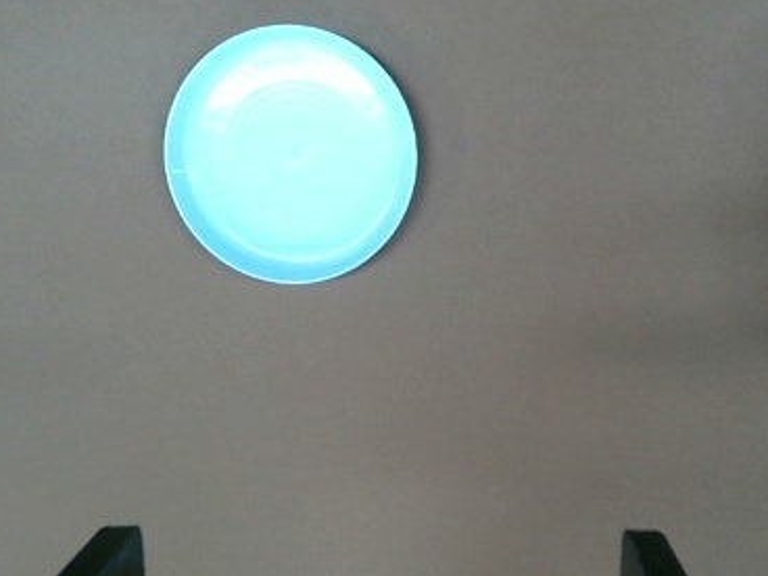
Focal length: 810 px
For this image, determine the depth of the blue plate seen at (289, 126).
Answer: Approximately 59.3 cm
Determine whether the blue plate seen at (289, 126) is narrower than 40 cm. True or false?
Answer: True
